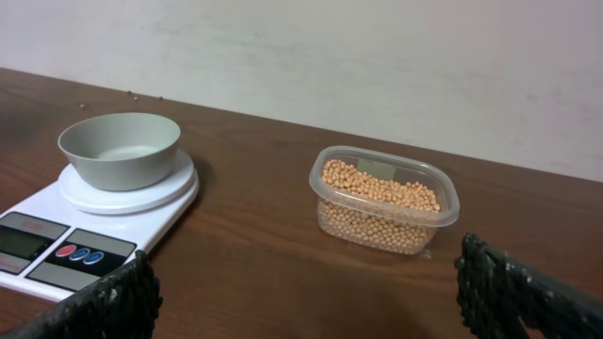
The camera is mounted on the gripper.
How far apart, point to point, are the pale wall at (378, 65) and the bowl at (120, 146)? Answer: 43.5 cm
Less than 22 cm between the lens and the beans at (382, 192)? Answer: no
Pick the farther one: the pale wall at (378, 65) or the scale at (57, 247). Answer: the pale wall
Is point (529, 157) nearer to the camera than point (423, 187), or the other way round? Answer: point (423, 187)
